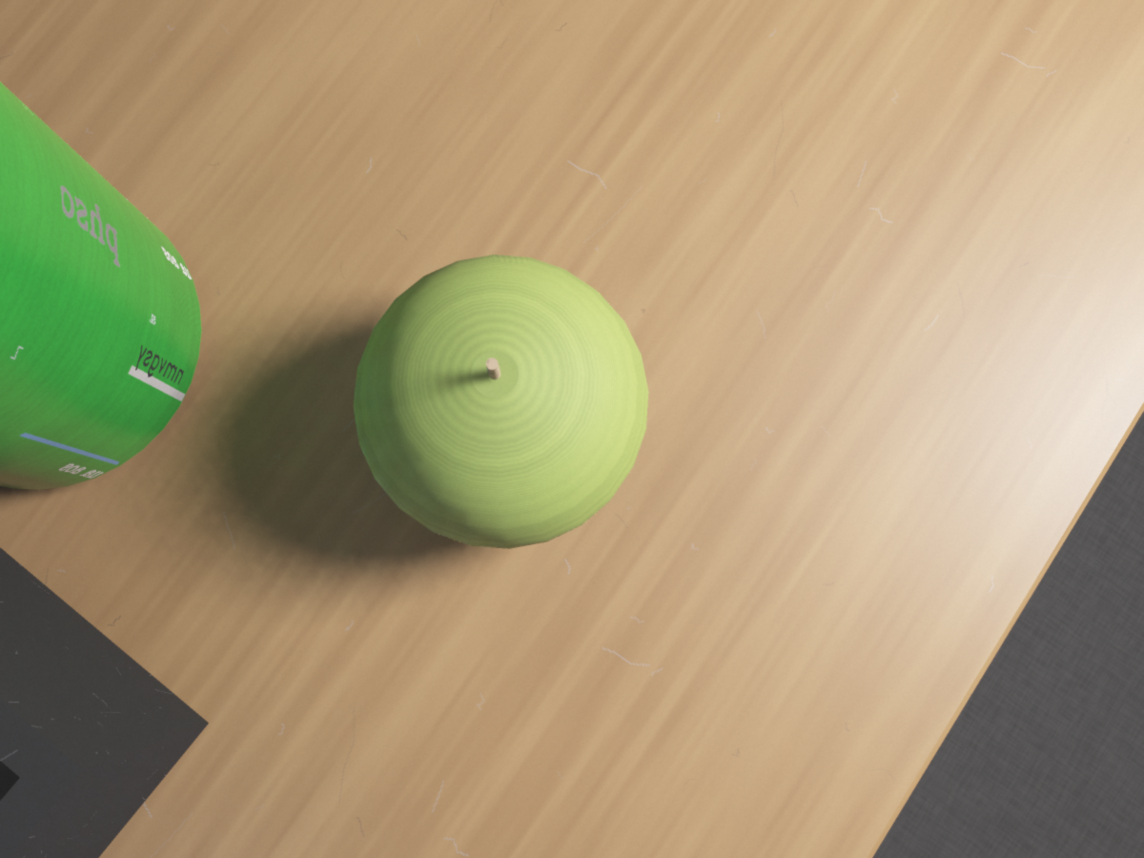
Question: Is point (386, 506) nearer the camera than point (622, 386) is? Reply YES or NO.
Answer: NO

Question: how far between point (58, 486) and point (622, 386)
Answer: Approximately 6 in

Question: Does point (806, 275) sit beyond the 30 in mark from the camera? Reply YES or NO.
Answer: NO

Question: Farther one, point (353, 341) or point (39, 445)?
Answer: Point (353, 341)

Question: what depth is point (357, 363) at
Answer: Approximately 11 in

Question: need distance point (353, 341) to point (386, 506)
Answer: Approximately 2 in

Question: How far from the camera would you say point (58, 486) is?
Answer: Approximately 11 in

Question: How distant is point (357, 363) from point (39, 445)?
Answer: Approximately 3 in

